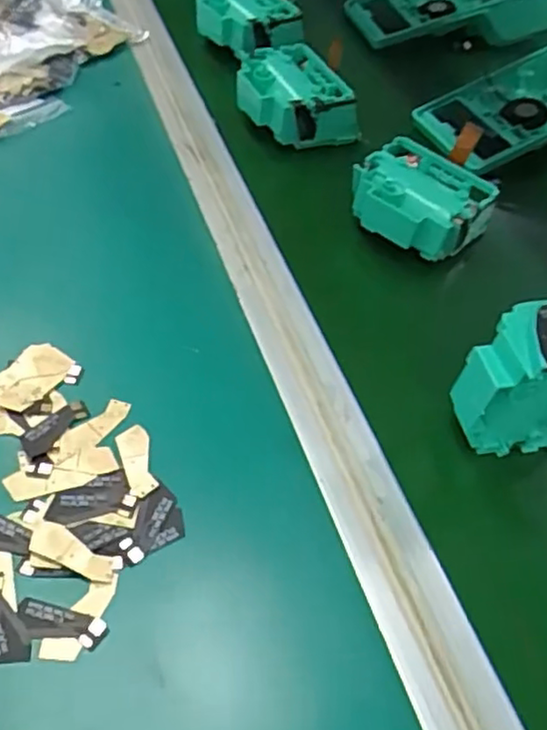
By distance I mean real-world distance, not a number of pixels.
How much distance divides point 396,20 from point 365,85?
0.061 m

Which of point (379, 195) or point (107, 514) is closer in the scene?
point (107, 514)

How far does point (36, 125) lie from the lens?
45.7 centimetres

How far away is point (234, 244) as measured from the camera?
40.7 cm

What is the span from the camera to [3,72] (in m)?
0.468

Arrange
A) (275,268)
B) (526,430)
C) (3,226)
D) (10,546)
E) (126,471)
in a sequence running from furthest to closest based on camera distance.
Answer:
(3,226) > (275,268) > (526,430) > (126,471) > (10,546)

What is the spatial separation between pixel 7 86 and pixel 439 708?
0.466m

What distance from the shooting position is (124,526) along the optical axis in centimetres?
27.7

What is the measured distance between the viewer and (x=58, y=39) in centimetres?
49.2

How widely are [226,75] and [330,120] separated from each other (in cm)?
13.0

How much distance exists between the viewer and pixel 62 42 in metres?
0.494

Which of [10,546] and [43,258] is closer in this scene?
[10,546]

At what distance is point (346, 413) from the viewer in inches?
13.07

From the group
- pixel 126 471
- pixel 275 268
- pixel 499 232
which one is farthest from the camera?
pixel 499 232

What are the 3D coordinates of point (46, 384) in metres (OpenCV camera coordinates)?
(-0.110, 0.010, 0.317)

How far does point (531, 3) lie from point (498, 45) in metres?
0.042

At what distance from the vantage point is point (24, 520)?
27.4cm

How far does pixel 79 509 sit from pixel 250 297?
152 mm

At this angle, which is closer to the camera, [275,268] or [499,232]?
[275,268]

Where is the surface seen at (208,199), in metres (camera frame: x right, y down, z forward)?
(-0.043, -0.108, 0.433)

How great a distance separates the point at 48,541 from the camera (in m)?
0.267

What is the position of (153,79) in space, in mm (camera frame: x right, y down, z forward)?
(-96, -227, 525)

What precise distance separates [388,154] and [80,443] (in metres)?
0.259
